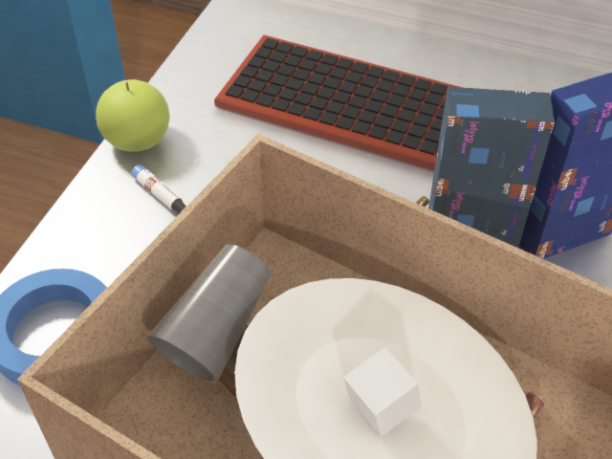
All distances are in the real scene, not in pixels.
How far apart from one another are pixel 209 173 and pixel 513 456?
0.432 metres

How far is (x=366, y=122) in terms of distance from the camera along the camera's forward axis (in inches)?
37.24

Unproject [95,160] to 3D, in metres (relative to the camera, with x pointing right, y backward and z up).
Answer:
(-0.224, -0.928, 0.074)

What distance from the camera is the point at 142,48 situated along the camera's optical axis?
241.0 cm

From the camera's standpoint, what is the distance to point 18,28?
6.414ft

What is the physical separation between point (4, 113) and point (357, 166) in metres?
1.536

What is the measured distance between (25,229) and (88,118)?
317 millimetres

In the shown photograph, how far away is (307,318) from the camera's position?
2.300 feet

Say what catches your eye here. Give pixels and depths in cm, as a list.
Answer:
- keyboard (339, 99): 96.7 cm
- marker (158, 188): 88.0 cm

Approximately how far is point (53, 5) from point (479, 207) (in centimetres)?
136.8

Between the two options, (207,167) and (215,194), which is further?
(207,167)

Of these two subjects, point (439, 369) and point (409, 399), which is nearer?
point (409, 399)

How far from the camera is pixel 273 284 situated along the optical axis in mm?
815

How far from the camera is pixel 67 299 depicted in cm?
80.5

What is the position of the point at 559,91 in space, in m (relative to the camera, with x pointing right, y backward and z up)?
(0.209, -0.718, 0.114)

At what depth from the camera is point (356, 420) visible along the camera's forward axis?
2.139 feet

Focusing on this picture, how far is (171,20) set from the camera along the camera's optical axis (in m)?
2.495

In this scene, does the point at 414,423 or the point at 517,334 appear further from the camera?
the point at 517,334
